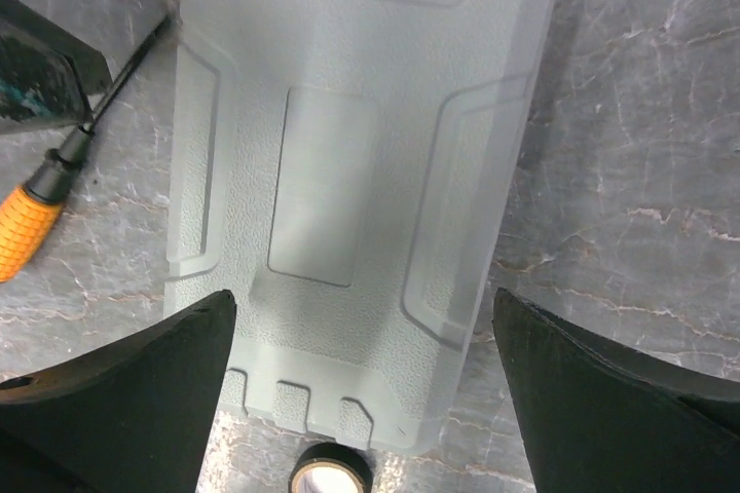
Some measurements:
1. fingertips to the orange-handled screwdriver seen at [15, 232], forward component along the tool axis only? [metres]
Around 0.058 metres forward.
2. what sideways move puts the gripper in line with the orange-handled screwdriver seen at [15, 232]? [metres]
0.167 metres left to line up with the orange-handled screwdriver seen at [15, 232].
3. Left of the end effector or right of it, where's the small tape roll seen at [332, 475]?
Going by the photo, left.
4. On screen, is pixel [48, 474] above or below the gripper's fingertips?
In the 2D image, pixel [48, 474] is below the gripper's fingertips.
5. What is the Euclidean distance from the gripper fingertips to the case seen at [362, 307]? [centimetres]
About 0.7 centimetres from the case seen at [362, 307].
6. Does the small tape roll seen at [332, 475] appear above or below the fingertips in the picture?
The small tape roll seen at [332, 475] appears below the fingertips in the picture.
